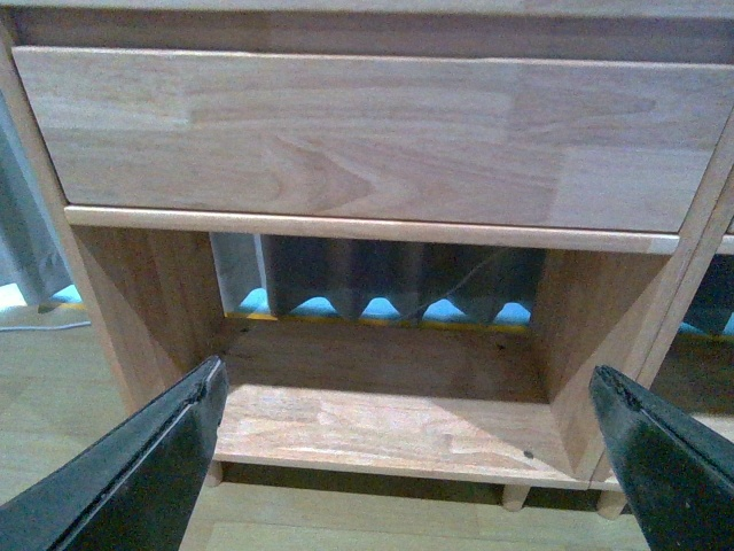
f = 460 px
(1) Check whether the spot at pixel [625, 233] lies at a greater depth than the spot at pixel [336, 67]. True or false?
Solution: true
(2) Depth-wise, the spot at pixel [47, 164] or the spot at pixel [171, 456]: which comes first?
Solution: the spot at pixel [171, 456]
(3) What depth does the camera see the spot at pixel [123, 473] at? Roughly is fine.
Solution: 0.07 meters
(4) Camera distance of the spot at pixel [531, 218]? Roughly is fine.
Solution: 0.39 meters
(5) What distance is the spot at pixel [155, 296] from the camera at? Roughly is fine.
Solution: 0.57 meters
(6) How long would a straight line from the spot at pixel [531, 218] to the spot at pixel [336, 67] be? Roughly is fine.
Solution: 0.20 meters
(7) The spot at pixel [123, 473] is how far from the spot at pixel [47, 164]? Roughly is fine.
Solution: 0.45 meters
